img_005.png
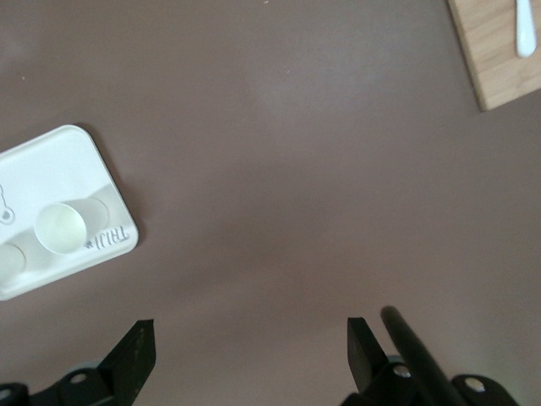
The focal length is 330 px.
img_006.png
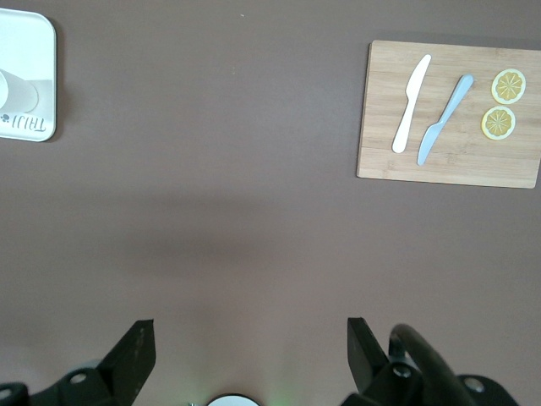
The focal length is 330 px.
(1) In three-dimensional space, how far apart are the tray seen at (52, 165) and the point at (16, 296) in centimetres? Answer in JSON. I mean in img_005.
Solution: {"result_cm": 25.9}
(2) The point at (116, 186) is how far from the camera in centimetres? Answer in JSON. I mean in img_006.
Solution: {"result_cm": 62.4}
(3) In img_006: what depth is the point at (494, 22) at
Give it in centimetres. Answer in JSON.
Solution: {"result_cm": 56.8}
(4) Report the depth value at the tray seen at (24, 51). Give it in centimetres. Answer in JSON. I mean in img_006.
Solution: {"result_cm": 58.0}
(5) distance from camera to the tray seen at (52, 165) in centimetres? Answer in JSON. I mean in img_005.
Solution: {"result_cm": 51.9}
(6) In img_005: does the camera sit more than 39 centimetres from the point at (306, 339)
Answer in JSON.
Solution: {"result": true}
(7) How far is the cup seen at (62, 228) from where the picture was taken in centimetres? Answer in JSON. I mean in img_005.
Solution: {"result_cm": 48.3}
